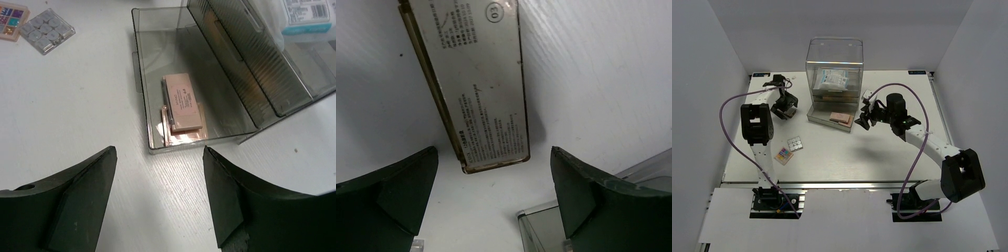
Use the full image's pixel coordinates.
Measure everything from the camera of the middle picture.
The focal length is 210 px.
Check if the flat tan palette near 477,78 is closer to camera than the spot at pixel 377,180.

No

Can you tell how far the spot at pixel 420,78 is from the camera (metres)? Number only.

0.12

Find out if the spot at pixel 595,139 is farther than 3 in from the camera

Yes

